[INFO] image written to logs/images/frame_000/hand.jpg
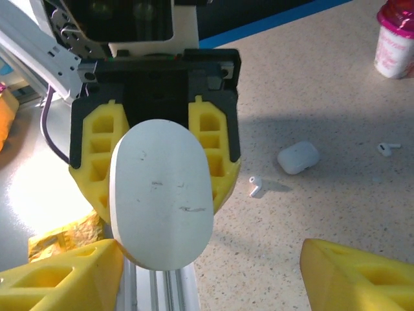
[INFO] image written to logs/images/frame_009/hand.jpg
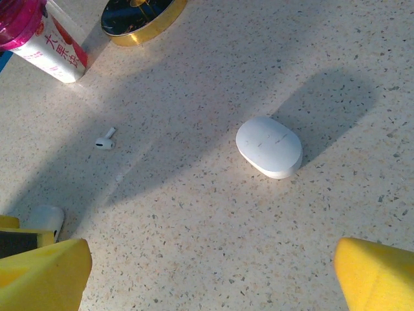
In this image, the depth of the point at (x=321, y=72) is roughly 243 mm.
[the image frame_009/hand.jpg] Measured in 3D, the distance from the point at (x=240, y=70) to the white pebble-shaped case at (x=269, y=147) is 121 mm.
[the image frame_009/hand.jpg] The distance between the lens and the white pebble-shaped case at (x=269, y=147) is 204 mm.
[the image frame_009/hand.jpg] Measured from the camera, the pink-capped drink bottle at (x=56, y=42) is 358 mm away.
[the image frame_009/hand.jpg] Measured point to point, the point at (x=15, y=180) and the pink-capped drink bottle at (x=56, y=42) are 209 mm apart.
